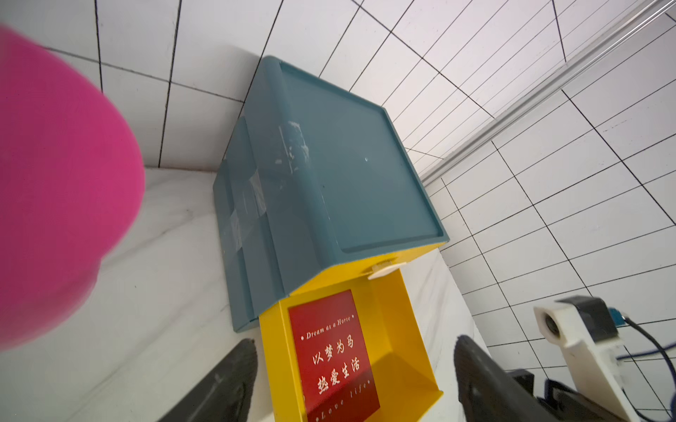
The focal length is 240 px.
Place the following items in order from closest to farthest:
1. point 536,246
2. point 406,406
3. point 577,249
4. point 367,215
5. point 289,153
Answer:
point 289,153 → point 367,215 → point 406,406 → point 577,249 → point 536,246

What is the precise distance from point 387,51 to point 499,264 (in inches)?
22.29

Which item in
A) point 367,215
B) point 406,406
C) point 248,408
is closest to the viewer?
point 248,408

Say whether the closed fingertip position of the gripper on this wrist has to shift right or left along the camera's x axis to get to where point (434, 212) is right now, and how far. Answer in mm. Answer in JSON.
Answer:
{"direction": "right", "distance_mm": 105}

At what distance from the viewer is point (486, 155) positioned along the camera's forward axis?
0.640 m

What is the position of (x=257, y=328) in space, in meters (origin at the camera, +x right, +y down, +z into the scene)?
(-0.120, 0.147, 0.316)

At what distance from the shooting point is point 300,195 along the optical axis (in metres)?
0.178

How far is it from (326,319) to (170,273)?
19.7 centimetres

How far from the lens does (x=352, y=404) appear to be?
10.71 inches

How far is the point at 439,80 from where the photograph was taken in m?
0.416

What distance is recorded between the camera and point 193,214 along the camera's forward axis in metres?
0.333

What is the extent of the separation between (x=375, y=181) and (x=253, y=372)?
7.40 inches

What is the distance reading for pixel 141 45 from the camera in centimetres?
22.4

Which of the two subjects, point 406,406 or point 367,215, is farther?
point 406,406

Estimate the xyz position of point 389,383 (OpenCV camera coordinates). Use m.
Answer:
(0.055, 0.215, 0.315)

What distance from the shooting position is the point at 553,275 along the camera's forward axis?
54.6cm

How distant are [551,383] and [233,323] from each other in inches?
13.93

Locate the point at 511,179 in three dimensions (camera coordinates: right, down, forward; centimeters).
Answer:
(41.5, -7.5, 60.1)

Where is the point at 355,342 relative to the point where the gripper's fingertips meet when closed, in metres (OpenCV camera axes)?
(0.010, 0.109, 0.212)

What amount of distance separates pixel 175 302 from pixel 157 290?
23 mm

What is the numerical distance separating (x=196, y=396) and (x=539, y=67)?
0.682m

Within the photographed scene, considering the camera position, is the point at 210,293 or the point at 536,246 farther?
the point at 536,246

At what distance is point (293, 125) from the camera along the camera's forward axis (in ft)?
0.653

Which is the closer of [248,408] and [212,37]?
[248,408]

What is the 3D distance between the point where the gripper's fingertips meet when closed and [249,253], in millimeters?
189

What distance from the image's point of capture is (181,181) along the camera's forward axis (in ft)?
1.126

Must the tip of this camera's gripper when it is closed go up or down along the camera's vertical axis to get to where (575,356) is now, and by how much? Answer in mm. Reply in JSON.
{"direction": "down", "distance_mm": 67}
